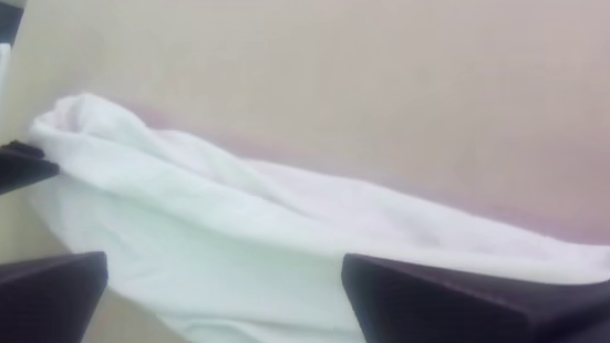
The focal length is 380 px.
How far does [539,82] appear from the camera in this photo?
0.634 ft

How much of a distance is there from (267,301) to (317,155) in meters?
0.106

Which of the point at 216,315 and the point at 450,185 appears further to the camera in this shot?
the point at 216,315

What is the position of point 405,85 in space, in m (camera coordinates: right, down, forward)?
(0.065, -0.053, 0.230)

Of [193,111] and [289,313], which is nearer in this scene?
[289,313]

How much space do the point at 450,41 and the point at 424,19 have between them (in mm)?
23

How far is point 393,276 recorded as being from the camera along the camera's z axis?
84mm

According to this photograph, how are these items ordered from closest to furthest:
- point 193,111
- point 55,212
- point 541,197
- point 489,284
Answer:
point 489,284 → point 541,197 → point 193,111 → point 55,212

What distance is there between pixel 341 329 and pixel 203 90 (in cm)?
21.0

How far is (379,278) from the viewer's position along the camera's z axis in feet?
0.296

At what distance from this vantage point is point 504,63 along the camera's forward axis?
20.4 centimetres

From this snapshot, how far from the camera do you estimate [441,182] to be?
21.6 centimetres

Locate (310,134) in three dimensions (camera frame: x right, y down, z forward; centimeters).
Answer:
(0.4, -2.5, 25.5)

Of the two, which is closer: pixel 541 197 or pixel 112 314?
pixel 541 197

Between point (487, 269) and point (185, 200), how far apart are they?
210mm

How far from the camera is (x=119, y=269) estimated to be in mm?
321

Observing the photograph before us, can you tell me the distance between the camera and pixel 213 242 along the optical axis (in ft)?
0.905

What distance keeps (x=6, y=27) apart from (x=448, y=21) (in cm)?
160.3

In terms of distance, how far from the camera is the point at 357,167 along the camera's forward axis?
0.786 feet

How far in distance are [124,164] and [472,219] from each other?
0.263 metres

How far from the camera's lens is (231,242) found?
26.9 centimetres

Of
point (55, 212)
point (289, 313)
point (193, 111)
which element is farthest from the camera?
point (55, 212)

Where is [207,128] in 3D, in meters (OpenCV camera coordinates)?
(-0.076, -0.034, 0.291)
